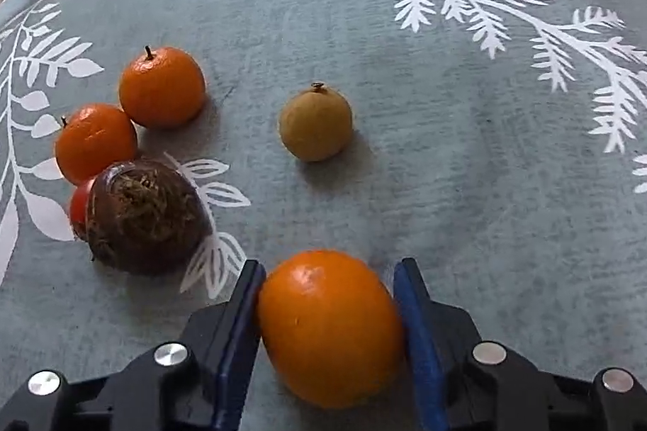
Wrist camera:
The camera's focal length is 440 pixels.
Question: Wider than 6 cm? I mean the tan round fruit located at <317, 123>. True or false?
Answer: false

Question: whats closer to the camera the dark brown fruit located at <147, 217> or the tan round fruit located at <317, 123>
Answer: the dark brown fruit

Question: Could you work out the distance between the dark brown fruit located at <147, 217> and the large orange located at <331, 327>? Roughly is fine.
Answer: 8 cm

